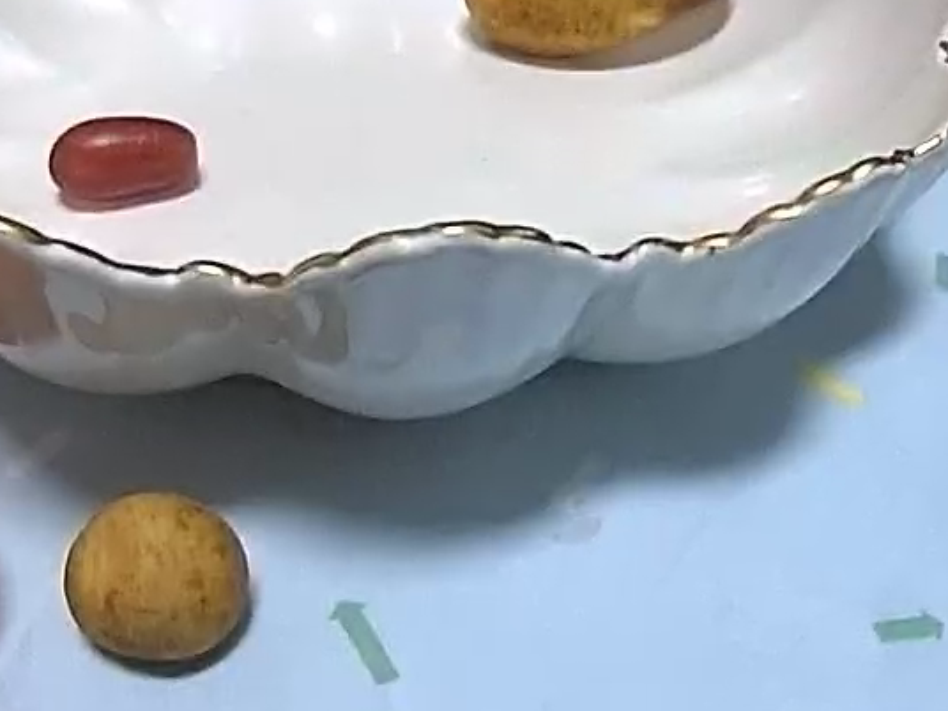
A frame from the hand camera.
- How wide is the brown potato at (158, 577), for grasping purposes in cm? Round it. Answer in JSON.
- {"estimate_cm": 3}
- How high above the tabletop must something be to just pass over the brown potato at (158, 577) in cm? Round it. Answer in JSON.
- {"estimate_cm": 2}
